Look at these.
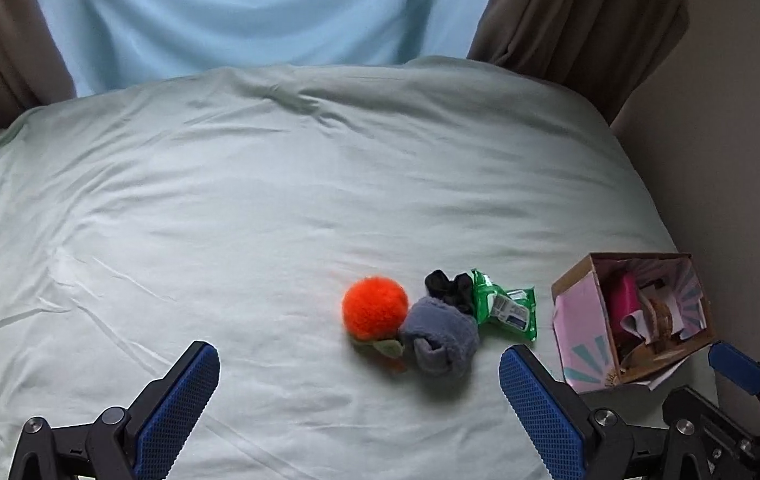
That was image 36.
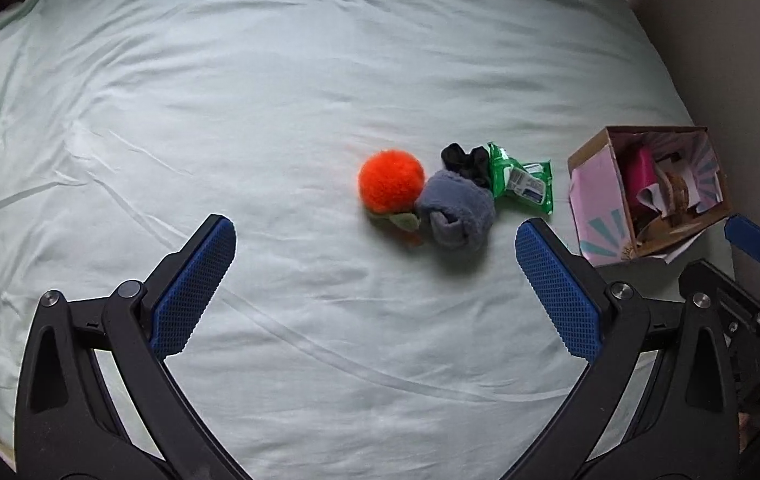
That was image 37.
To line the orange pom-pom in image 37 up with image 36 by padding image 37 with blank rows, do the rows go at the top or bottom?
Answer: top
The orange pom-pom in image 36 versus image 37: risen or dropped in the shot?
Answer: dropped
